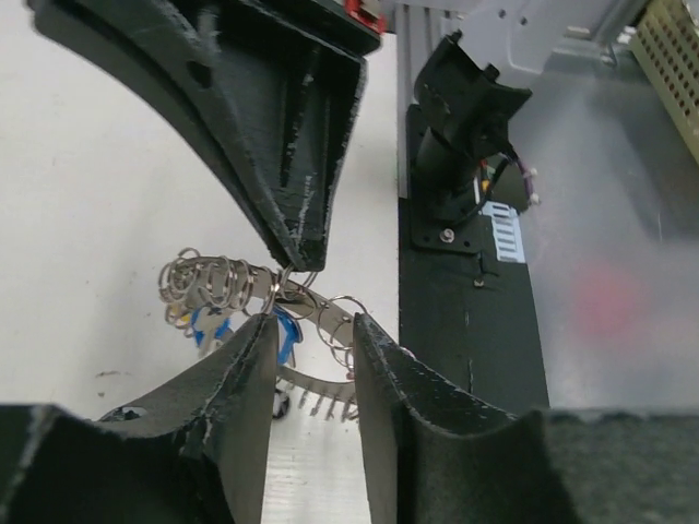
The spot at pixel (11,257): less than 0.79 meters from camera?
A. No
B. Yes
B
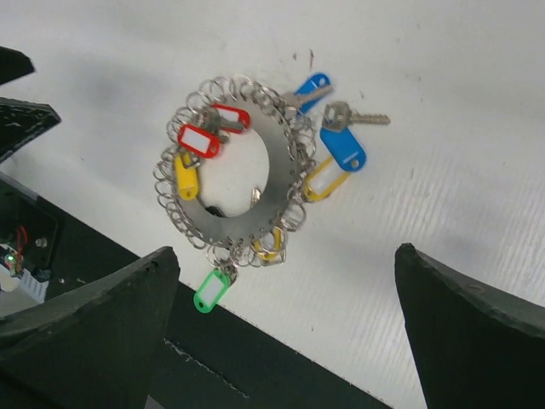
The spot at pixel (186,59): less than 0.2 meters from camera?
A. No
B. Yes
A
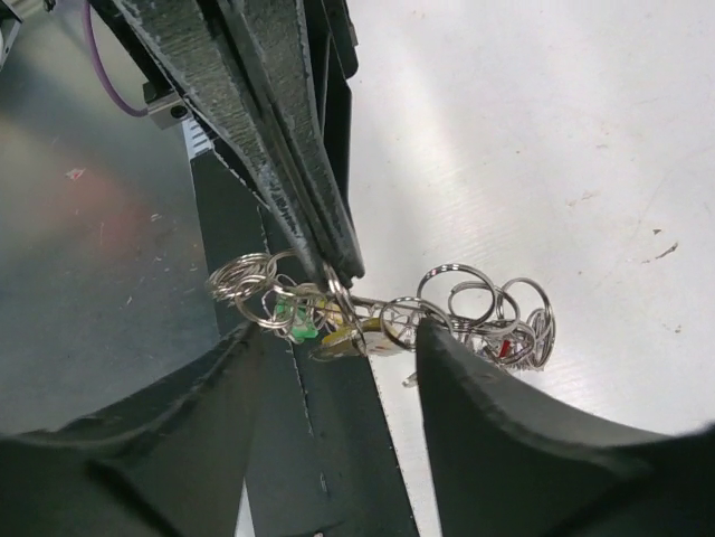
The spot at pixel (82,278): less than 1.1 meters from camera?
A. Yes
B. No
A
